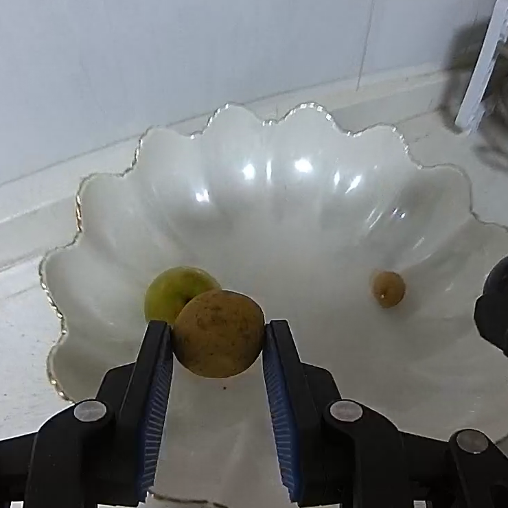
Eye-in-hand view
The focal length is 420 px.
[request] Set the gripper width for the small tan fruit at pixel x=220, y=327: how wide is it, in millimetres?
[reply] 25mm, roughly.
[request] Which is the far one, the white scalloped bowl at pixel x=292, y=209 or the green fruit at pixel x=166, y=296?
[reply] The white scalloped bowl sits farther back.
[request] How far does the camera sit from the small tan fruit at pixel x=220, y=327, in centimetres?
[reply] Around 11.1cm.
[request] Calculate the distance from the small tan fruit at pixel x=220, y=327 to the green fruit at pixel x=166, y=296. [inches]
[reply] Around 4.7in.
